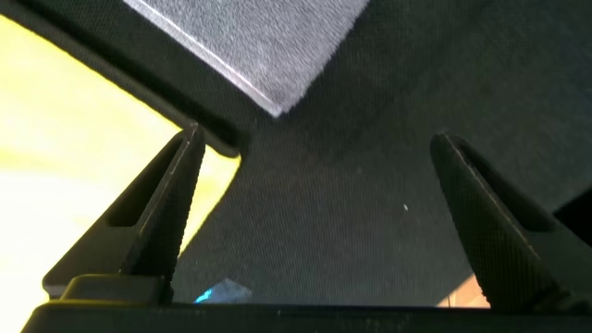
### At what distance from the camera does the grey towel at <268, 46> appear?
1: 5.7 inches 2: 10.0 inches
1

### At what distance from the camera does the yellow towel at <65, 120> appear?
1: 25.5 inches 2: 6.3 inches 3: 12.7 inches 4: 3.1 inches
2

### At what distance from the camera does the spot at <277, 83> appear?
1: 2.4 inches 2: 3.8 inches 3: 6.0 inches
3

### At what distance from the camera does the spot at <495, 243> appear?
1: 6.6 inches 2: 3.2 inches
2

### At what distance from the camera does the spot at <116, 145> appear?
1: 66.5 inches 2: 30.7 inches 3: 6.5 inches 4: 14.1 inches
3

